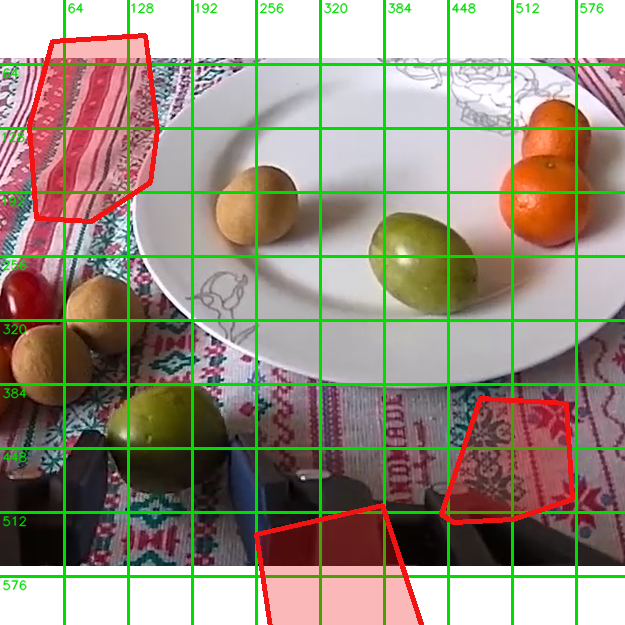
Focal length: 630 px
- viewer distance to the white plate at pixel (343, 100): 28.7cm
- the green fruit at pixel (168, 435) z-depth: 13.9cm
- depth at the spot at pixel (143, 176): 24.8cm
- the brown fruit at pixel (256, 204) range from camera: 21.5cm
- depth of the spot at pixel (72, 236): 25.0cm
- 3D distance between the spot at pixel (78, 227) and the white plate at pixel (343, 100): 13.6cm
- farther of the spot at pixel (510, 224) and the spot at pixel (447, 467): The spot at pixel (510, 224)
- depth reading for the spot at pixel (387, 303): 20.6cm
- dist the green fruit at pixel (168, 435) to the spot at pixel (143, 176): 14.2cm
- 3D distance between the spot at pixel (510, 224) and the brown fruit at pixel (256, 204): 9.0cm
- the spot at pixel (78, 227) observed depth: 25.4cm
